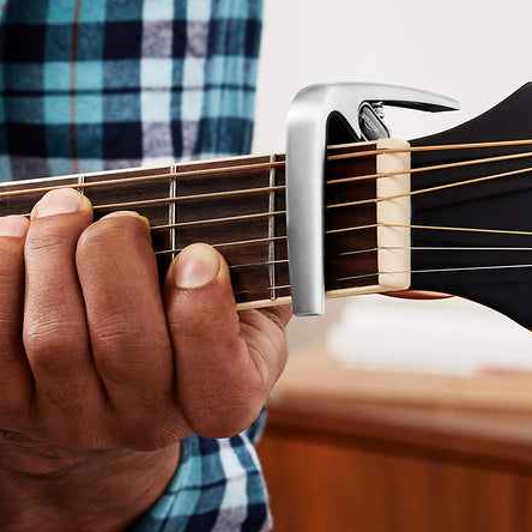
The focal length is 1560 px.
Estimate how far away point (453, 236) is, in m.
0.486
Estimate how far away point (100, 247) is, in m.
0.489
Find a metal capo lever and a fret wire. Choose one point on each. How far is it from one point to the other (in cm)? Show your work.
Metal capo lever: pixel (312, 167), depth ≈ 47.7 cm
Fret wire: pixel (271, 225), depth ≈ 50.1 cm
Difference across the image ≈ 2.3 cm
Depth difference = 50.1 − 47.7 = 2.4 cm
Straight-line distance = √(difference across the image² + depth difference²) = √(2.3² + 2.4²) = 3.3 cm
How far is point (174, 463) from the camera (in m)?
0.624
